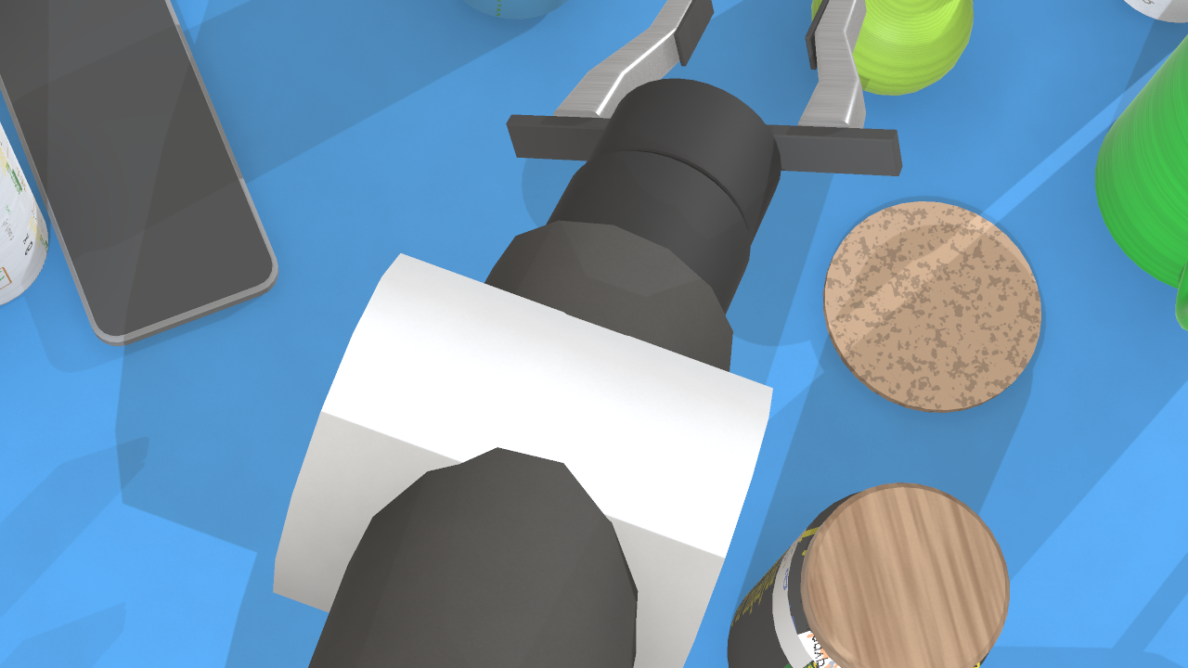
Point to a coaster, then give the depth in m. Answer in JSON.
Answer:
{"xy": [932, 306], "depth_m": 0.793}

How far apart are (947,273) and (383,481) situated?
35.6 centimetres

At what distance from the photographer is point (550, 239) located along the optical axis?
0.572 m

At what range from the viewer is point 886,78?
0.787 meters

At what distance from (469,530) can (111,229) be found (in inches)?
13.27

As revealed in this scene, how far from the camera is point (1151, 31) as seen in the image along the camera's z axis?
2.774 feet

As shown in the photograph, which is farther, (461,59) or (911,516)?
(461,59)

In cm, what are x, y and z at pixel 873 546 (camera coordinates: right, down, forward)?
(8.6, 6.5, 61.3)

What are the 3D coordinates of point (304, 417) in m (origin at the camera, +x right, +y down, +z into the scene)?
(-0.109, 0.032, 0.759)

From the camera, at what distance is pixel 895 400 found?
78.0 centimetres

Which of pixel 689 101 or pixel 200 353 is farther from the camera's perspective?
pixel 200 353

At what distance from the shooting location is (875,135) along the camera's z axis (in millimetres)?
624

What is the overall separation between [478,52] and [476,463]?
0.344 metres

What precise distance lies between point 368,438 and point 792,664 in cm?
20.2

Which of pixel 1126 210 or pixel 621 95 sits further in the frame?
pixel 1126 210

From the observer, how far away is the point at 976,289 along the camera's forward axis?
797 mm

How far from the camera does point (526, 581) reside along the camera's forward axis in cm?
46.9

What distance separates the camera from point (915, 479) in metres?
0.774
